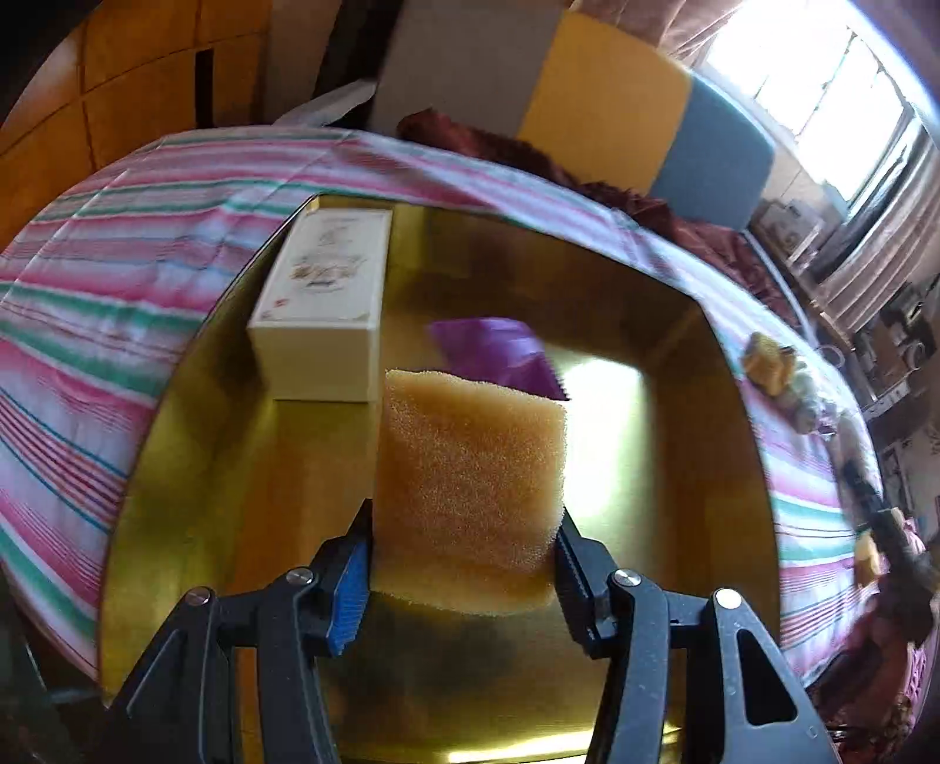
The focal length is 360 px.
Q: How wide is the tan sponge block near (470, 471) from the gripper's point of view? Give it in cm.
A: 5.4
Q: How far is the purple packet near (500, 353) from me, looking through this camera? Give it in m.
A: 0.165
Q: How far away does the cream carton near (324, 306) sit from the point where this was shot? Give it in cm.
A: 13.0
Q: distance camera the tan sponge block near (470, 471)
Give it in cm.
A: 9.7
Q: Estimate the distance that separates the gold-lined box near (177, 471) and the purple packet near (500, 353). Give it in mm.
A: 148
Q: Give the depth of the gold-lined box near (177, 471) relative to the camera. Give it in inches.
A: 4.2
